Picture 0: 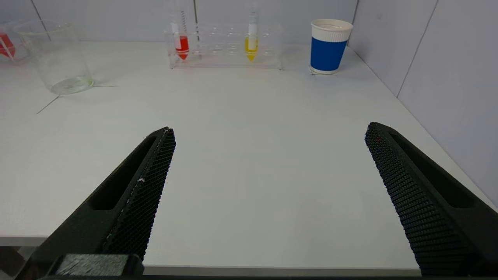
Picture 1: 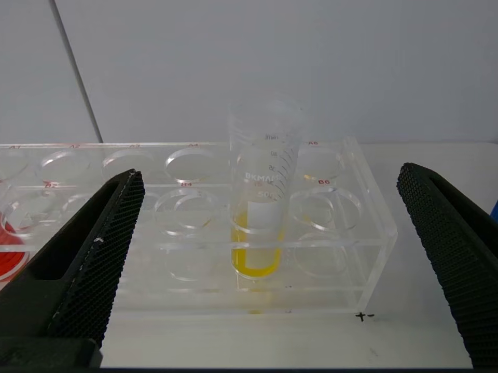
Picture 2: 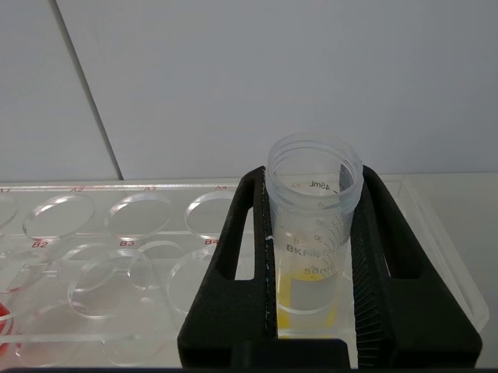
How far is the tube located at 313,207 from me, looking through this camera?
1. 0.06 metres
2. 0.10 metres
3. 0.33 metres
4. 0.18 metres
2.
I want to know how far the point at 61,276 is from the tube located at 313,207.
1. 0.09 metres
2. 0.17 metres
2.
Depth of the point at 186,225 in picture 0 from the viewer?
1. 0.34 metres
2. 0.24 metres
2.
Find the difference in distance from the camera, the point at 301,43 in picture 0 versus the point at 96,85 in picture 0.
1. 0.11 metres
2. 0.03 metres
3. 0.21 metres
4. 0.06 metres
3.
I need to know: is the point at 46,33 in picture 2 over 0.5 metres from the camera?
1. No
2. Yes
1.
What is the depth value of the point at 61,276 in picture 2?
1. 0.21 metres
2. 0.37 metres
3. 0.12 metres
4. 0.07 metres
1.
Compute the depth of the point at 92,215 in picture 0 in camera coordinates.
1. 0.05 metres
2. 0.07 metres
2.
